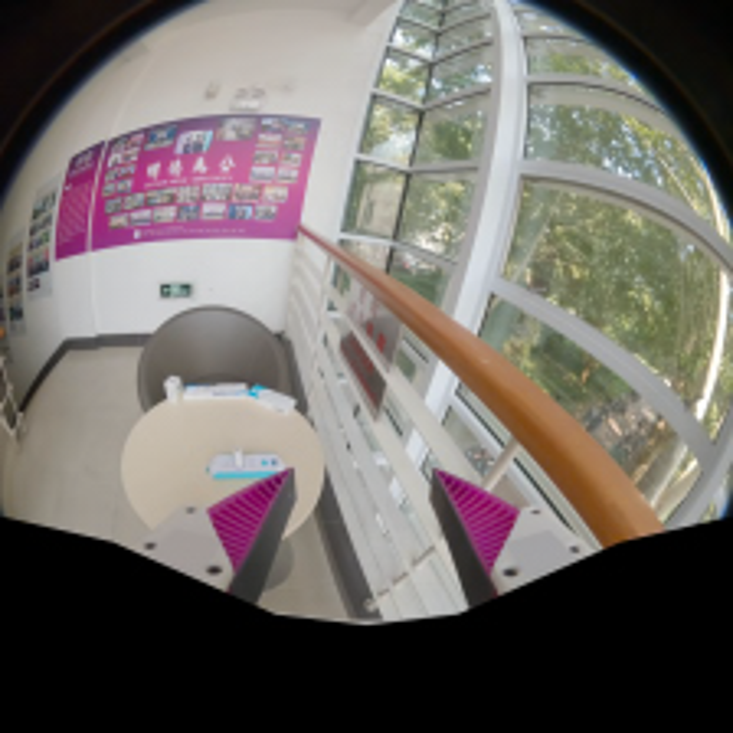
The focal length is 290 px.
Query: Work out how far the spot at [276, 302] is from the camera's viewpoint.
Result: 8.4ft.
Query: What's the depth to the wooden handrail located at [476, 361]?
Result: 1.2ft, roughly.
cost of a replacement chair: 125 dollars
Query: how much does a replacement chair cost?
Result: 125 dollars
Query: how far away is the spot at [420, 463] from the round pale table located at [197, 443]
Result: About 6.6ft.
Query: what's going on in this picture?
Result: a two-fingered gripper with magenta ribbed pads faces a small round table and a grey chair, beside a railing and tall windows with trees outside, with a magenta photo display on the wall.
Query: I wonder if the spot at [214, 489] is further away from the camera than the round pale table located at [197, 443]. True or false?
Result: False.
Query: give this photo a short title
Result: gripper by a sunny window
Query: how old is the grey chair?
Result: i can't tell the chair's age from a photo.
